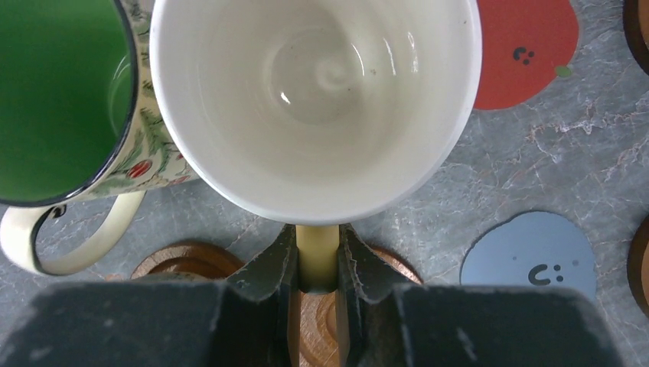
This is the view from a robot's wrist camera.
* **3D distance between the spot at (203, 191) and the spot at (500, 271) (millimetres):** 214
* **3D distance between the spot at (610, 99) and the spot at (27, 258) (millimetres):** 326
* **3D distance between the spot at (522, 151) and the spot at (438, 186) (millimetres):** 57
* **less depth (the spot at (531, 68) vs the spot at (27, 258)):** spot at (27, 258)
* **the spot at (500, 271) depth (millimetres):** 218
